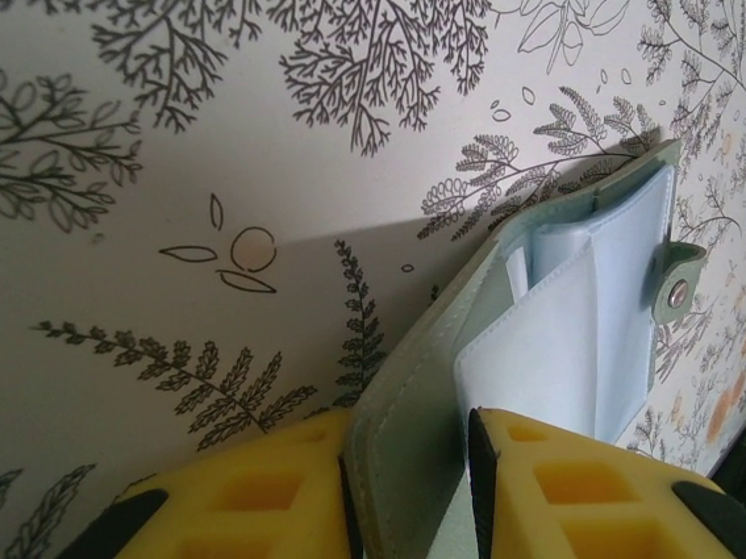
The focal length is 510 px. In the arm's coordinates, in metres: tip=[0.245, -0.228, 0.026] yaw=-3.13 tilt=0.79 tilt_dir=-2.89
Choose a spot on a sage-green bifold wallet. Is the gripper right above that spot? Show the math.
Sage-green bifold wallet: pixel (541, 329)
Spot straight below the gripper: (419, 431)
Error right in the image ≈ 0.039 m
Error up in the image ≈ 0.008 m
Image right, in the arm's axes = (cos(yaw), sin(yaw)) = (cos(-3.13), sin(-3.13)) = (-1.000, -0.012)
Image up, in the arm's axes = (-sin(yaw), cos(yaw)) = (0.012, -1.000)
Move = error right · image right + error up · image up = 0.039 · (-1.000, -0.012) + 0.008 · (0.012, -1.000) = (-0.039, -0.008) m
Goal = tip + move = (0.245, -0.228) + (-0.039, -0.008) = (0.206, -0.236) m
Distance to move = √((-0.039)² + (-0.008)²) = 0.040 m
Lined up (within 0.02 m)? 0.040 ≥ 0.02, so no
